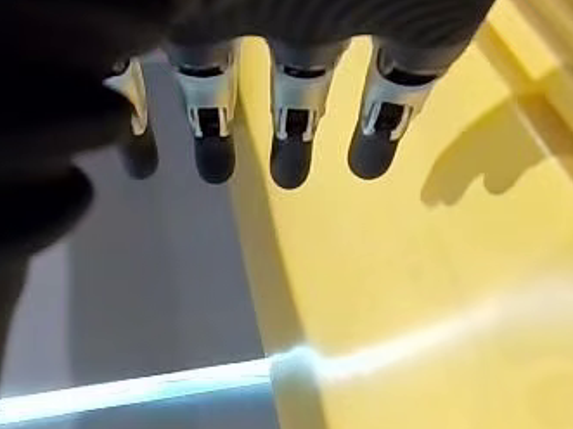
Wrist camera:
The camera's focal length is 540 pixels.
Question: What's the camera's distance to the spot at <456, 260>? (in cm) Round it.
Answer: 24

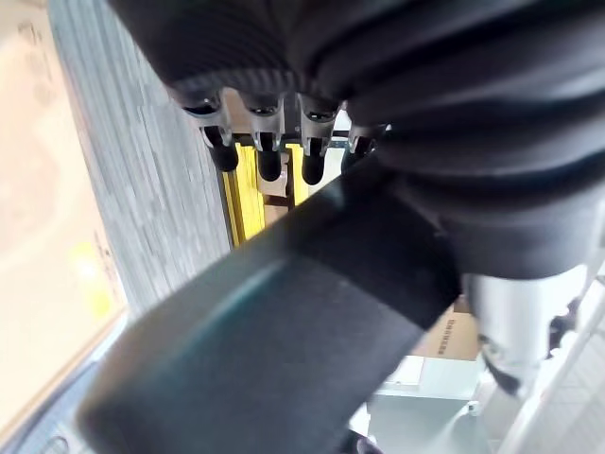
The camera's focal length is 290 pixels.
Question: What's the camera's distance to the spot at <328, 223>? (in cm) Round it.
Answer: 9

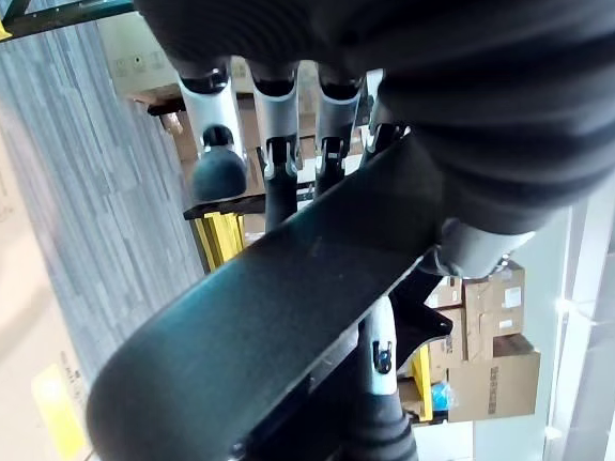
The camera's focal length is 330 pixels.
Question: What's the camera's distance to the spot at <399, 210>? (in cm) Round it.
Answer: 10

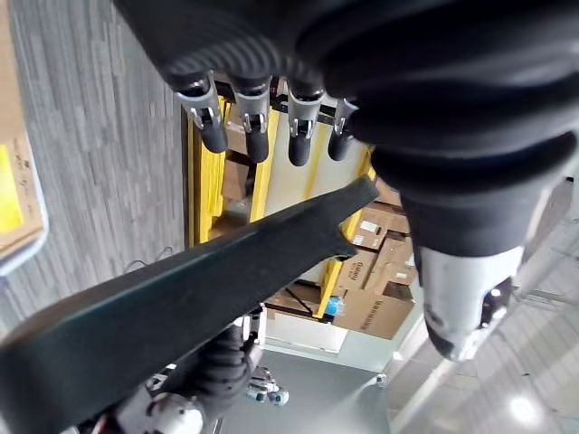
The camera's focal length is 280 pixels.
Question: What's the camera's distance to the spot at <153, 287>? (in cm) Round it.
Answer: 11

